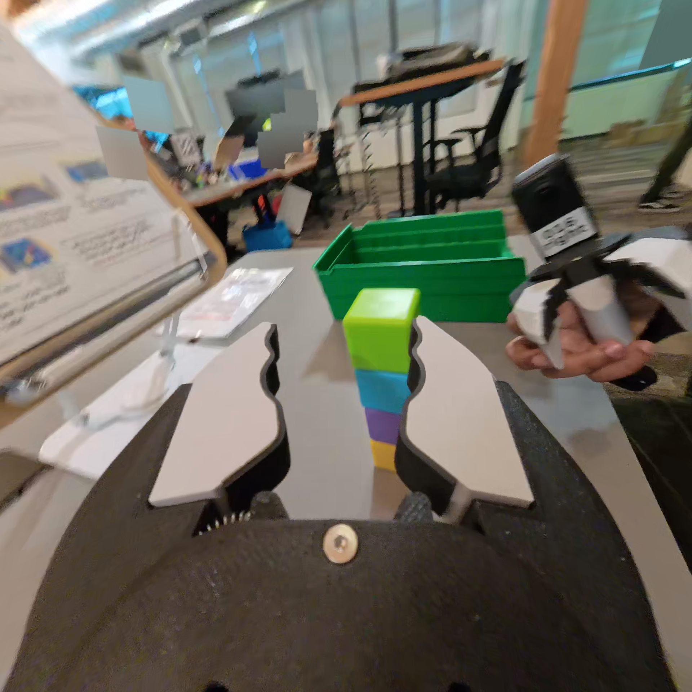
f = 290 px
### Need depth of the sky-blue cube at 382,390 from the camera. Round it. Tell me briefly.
About 20 cm from the camera.

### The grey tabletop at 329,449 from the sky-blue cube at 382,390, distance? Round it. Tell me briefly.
Best guess: 13 cm.

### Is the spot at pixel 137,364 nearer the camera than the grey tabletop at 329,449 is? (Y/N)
N.

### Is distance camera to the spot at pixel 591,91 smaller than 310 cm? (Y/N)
N.

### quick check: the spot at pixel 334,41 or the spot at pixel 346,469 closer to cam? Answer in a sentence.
The spot at pixel 346,469 is nearer.

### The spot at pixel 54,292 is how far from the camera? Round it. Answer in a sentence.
The camera is 25 cm from the spot at pixel 54,292.

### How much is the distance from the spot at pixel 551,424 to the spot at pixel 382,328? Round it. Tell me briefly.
About 23 cm.

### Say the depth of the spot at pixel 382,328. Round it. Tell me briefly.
17 cm from the camera.

